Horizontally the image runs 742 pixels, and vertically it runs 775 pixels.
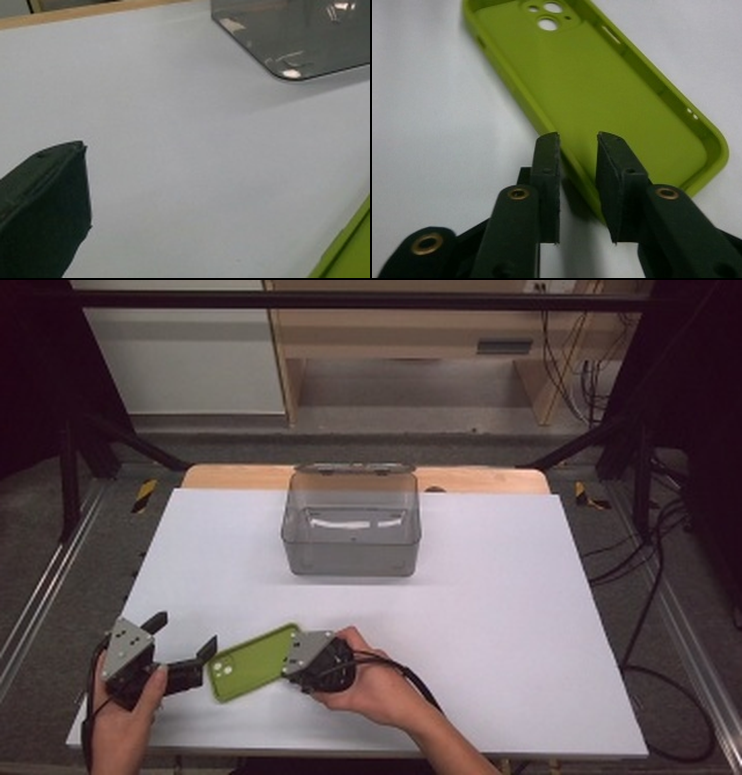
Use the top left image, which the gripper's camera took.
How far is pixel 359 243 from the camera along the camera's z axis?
0.173 metres

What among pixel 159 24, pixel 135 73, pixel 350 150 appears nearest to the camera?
pixel 350 150

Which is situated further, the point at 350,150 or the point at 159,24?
the point at 159,24

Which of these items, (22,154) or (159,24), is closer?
(22,154)

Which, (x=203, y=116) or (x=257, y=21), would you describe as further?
(x=257, y=21)

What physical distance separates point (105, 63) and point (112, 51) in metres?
0.022

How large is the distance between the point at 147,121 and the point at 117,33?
15.6cm

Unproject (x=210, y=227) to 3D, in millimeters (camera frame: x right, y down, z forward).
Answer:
(13, 46, 189)

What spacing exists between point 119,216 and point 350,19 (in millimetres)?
218

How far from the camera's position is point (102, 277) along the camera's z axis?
0.570 feet

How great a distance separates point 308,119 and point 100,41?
0.219 metres

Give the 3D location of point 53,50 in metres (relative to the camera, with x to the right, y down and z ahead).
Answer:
(-0.124, -0.084, 0.357)

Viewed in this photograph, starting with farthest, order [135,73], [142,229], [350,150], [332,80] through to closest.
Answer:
[135,73], [332,80], [350,150], [142,229]

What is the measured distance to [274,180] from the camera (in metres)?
0.211

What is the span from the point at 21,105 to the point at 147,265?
6.89 inches

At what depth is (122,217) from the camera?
199mm

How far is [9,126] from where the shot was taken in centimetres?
26.8

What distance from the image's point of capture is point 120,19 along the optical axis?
404 mm

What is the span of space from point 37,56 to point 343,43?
0.268 meters

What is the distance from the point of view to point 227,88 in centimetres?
28.8

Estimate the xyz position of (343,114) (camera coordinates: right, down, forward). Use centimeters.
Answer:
(11.4, -1.8, 25.4)

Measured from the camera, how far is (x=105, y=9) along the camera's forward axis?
489 millimetres

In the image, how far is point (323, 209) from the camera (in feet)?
0.633
